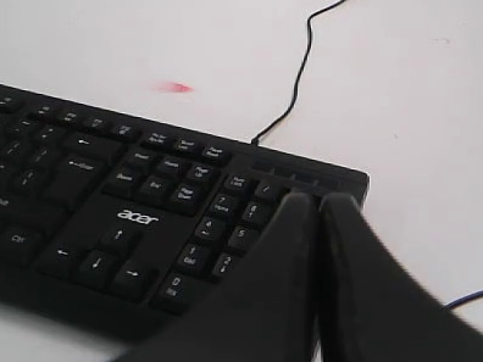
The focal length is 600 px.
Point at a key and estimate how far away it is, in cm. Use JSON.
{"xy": [16, 244], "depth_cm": 30.0}
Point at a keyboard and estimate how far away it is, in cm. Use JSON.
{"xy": [89, 217], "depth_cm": 31.7}
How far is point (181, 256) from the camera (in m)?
0.300
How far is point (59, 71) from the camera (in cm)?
47.6
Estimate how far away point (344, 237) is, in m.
0.096
